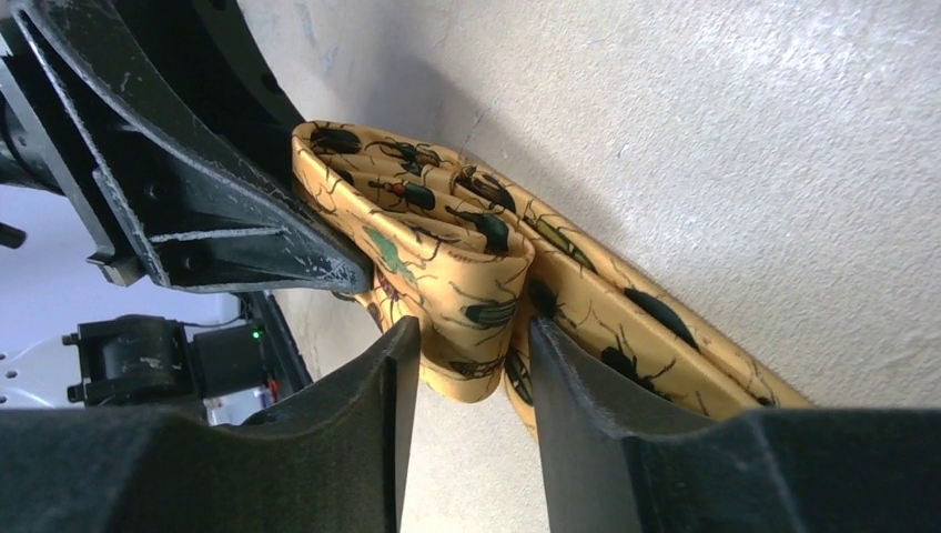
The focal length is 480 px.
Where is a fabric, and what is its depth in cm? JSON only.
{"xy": [485, 260], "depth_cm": 12.5}
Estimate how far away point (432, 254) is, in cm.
13.0
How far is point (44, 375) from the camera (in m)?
0.35
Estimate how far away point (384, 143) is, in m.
0.17
